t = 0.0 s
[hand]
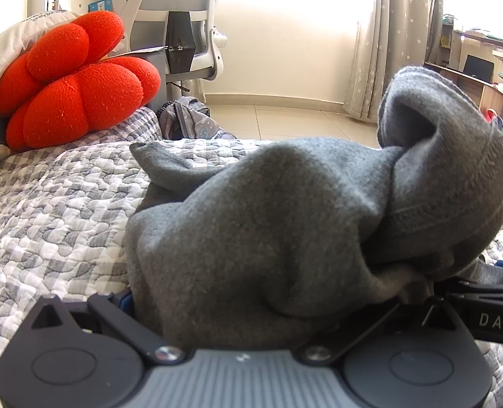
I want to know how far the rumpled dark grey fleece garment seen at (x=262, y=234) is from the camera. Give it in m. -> around 0.07 meters
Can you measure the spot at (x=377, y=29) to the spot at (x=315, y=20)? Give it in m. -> around 0.52 meters
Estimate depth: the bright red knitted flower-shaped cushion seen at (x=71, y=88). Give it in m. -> around 0.32 meters
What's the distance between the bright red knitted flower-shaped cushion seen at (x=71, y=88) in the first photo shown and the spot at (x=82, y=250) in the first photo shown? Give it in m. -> around 0.33 meters
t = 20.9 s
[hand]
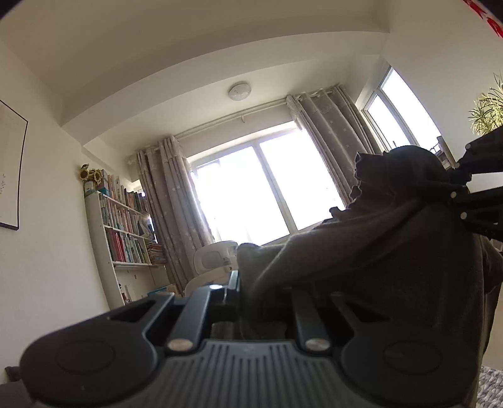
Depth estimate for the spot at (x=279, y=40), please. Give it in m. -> around 1.45 meters
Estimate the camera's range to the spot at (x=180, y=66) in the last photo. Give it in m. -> around 1.39 meters
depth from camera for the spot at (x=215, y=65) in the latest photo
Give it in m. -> around 1.51 meters
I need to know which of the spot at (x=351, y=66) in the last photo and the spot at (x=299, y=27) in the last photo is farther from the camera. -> the spot at (x=351, y=66) in the last photo
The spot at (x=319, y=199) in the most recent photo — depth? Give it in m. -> around 2.55 meters
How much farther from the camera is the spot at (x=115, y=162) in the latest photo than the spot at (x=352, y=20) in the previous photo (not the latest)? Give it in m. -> 0.55 meters
